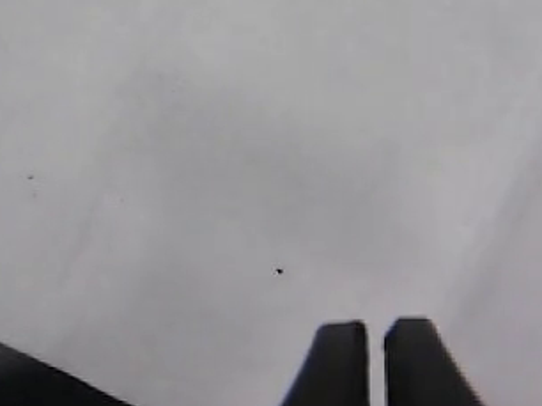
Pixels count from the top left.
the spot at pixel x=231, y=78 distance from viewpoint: 32.6 centimeters
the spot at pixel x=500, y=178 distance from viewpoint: 31.2 centimeters
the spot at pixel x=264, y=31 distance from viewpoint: 32.2 centimeters
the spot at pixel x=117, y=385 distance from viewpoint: 34.3 centimeters
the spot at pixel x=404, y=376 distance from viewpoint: 10.1 centimeters
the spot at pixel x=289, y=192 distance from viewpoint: 32.6 centimeters
